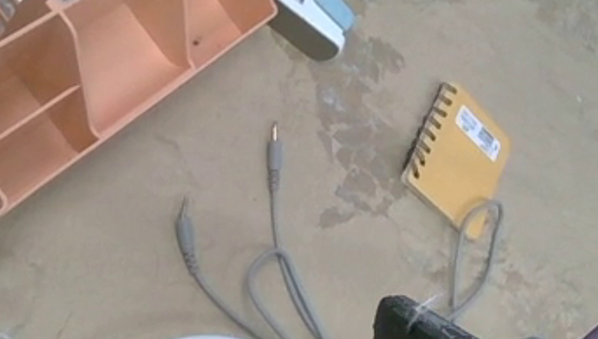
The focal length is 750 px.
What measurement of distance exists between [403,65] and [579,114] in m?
0.22

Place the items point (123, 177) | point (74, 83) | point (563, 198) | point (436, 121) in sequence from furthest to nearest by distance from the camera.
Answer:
1. point (563, 198)
2. point (436, 121)
3. point (123, 177)
4. point (74, 83)

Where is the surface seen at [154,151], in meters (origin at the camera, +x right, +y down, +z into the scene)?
(-0.091, -0.011, 0.462)

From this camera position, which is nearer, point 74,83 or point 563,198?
point 74,83

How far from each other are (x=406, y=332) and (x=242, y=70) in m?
0.41

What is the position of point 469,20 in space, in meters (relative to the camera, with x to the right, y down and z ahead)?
(0.144, -0.130, 0.684)

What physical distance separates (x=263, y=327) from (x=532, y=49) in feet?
1.31

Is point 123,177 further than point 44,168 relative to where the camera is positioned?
Yes

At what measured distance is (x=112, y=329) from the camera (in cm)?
41.5

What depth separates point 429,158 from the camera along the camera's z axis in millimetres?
589

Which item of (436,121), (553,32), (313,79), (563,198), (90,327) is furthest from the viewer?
(553,32)

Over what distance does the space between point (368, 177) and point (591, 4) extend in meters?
0.39

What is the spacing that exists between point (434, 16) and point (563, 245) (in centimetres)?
22.3

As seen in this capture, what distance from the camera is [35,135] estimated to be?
398 millimetres

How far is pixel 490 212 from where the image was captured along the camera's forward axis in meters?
0.63

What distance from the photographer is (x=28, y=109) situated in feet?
1.32

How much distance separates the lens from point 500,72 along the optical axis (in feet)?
2.26

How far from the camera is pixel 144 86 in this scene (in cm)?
43.9

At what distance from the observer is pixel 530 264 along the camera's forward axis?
641mm

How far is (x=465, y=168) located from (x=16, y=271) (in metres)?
0.36

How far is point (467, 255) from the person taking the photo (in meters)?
0.60

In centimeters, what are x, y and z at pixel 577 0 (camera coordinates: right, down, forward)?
(27.2, -16.7, 79.4)

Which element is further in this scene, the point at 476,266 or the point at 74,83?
the point at 476,266
